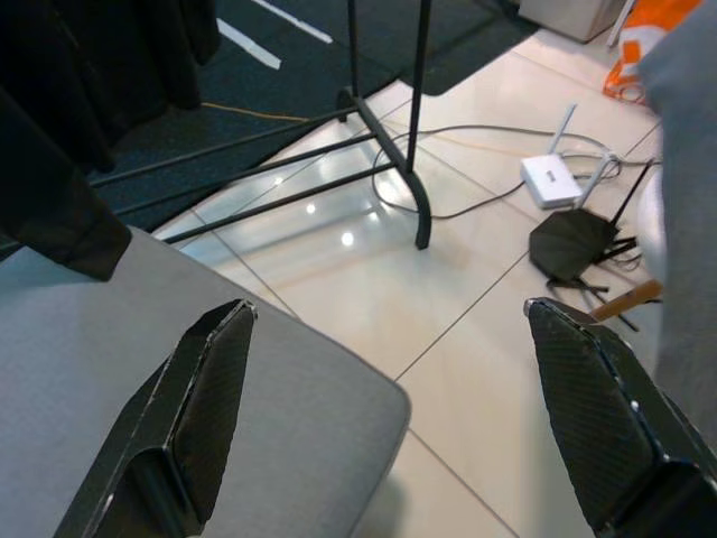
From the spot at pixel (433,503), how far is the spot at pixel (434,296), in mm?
372mm
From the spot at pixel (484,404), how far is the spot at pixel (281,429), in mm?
467mm
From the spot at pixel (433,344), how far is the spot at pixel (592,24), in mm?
1176mm
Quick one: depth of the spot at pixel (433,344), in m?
0.859m
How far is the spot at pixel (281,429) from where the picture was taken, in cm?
44.3cm
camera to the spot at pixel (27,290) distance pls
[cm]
54.9cm
